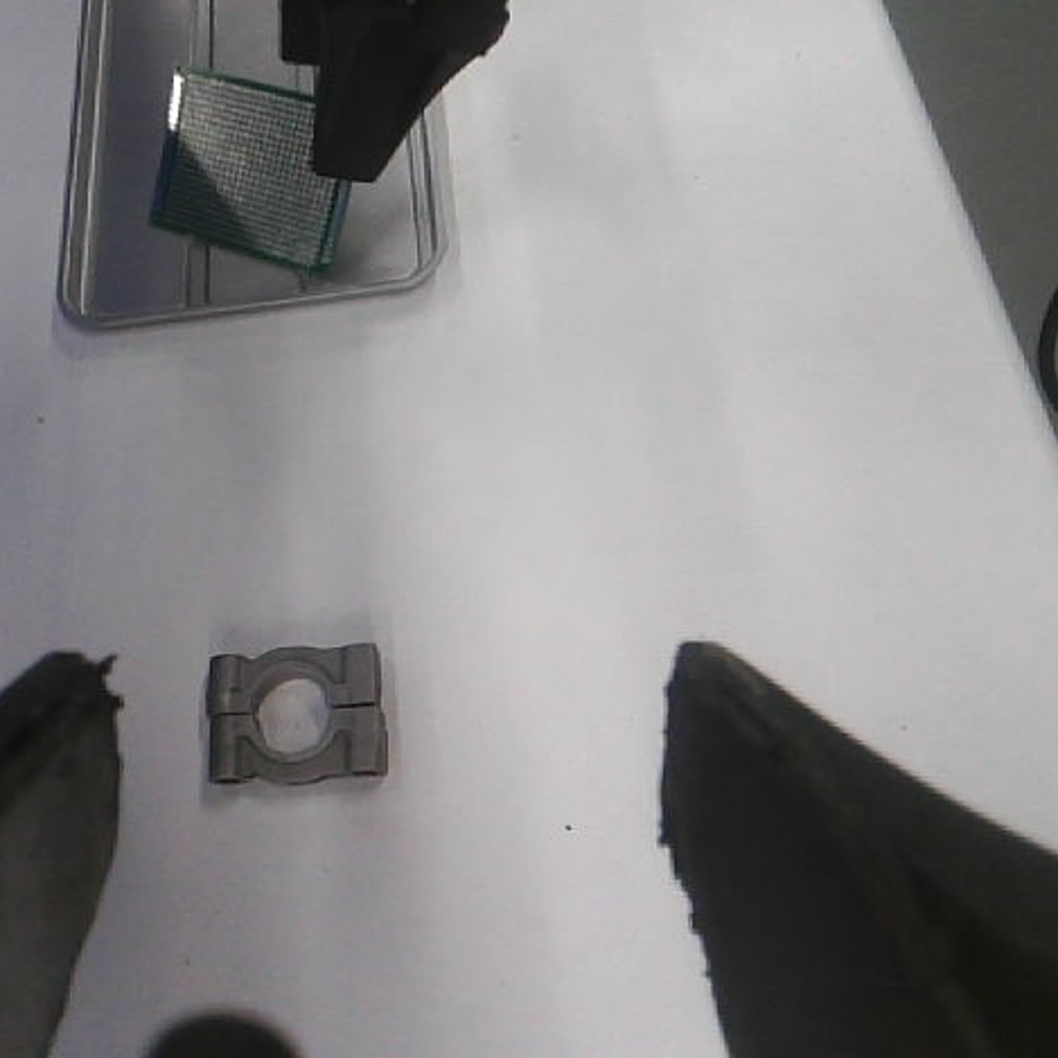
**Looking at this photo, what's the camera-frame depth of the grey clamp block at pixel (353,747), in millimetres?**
323 millimetres

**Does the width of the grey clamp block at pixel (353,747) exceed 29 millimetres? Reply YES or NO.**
YES

